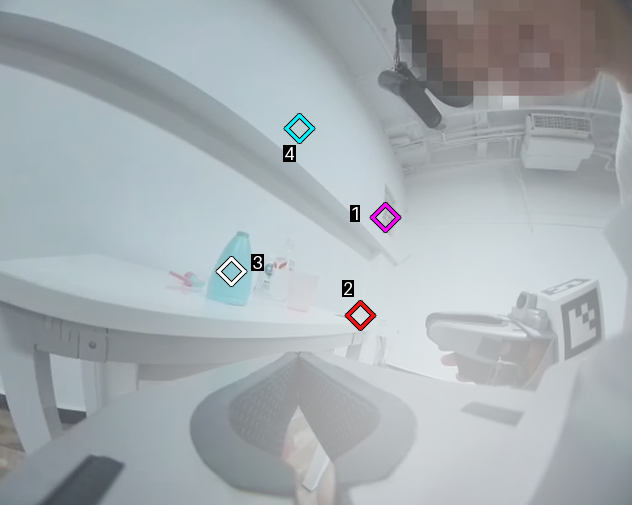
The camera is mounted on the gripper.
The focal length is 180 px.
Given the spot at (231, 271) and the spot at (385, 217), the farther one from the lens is the spot at (385, 217).
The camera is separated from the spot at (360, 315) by 2.0 metres.
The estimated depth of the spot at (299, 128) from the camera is 1.0 metres.
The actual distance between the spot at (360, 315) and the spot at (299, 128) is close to 1.9 metres.
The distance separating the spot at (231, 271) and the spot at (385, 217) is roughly 2.1 metres.
